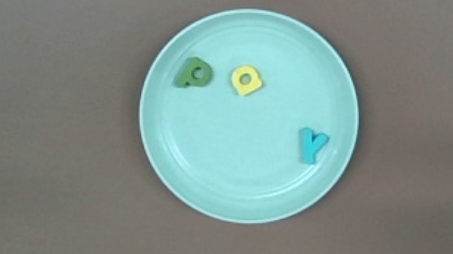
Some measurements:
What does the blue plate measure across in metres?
Somewhere near 0.199 metres.
